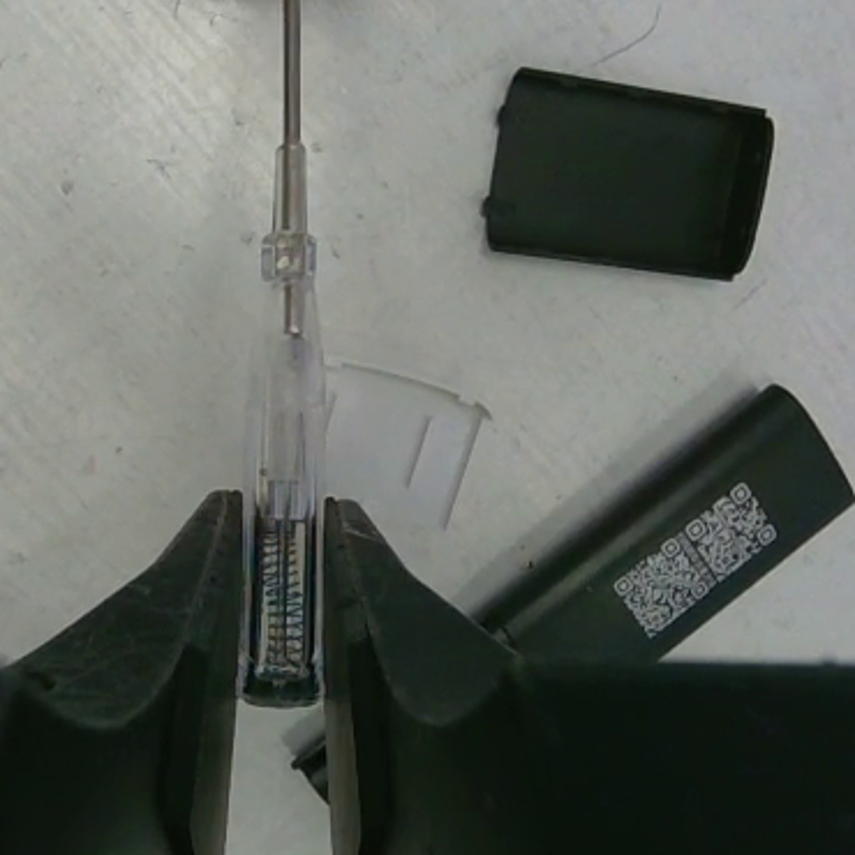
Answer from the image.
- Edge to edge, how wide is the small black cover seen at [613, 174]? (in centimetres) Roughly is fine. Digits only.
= 4
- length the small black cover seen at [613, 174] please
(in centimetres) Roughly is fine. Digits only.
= 6
